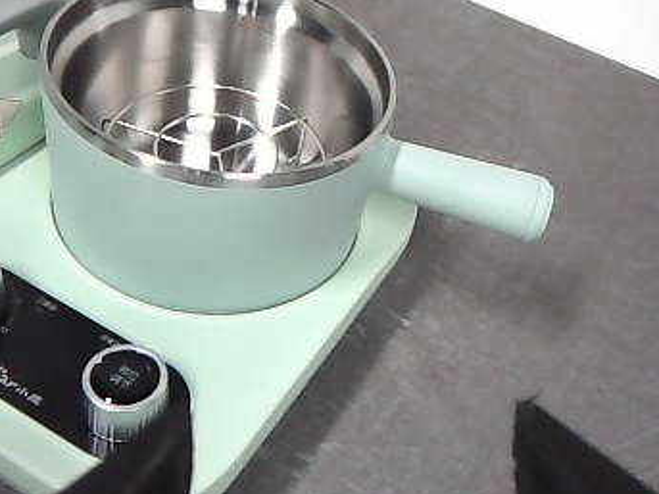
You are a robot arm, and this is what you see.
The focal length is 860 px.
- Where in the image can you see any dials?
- 45,333
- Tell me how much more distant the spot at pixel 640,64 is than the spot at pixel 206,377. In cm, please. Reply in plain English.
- 35.7 cm more distance.
